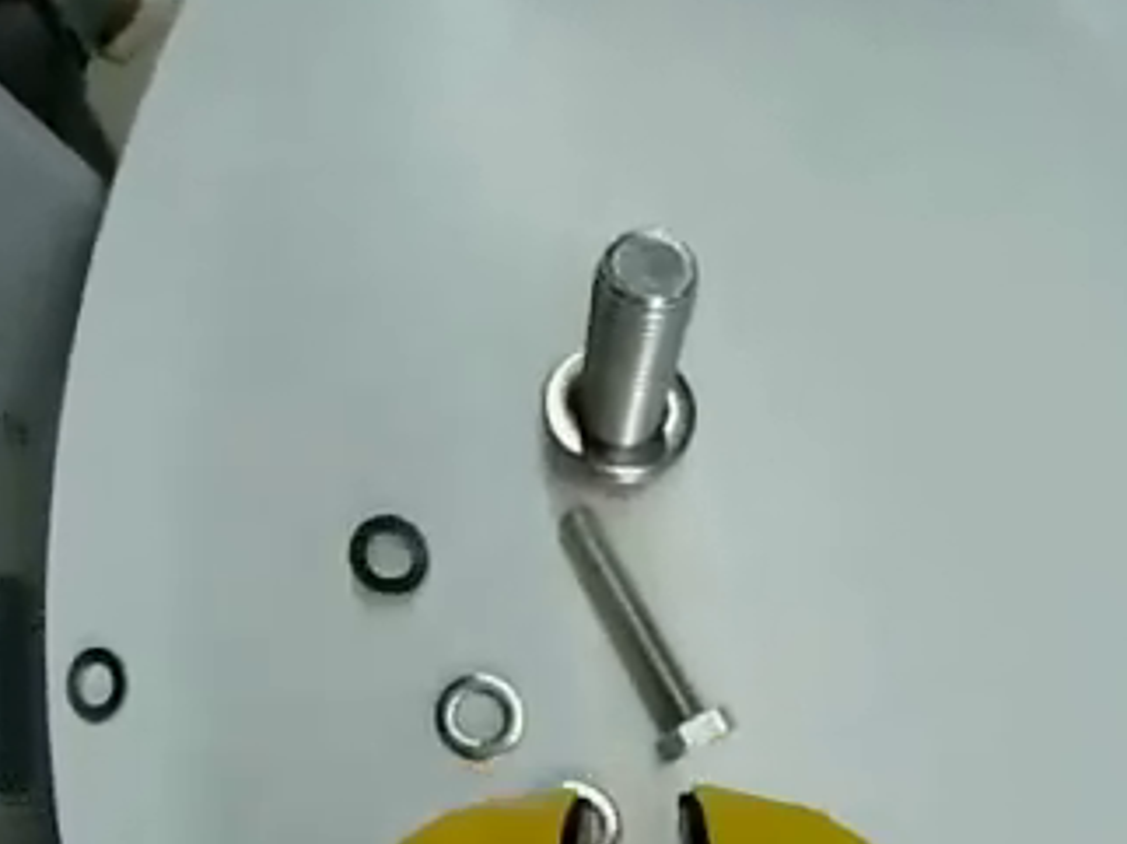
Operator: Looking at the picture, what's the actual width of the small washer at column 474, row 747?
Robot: roughly 1.9cm
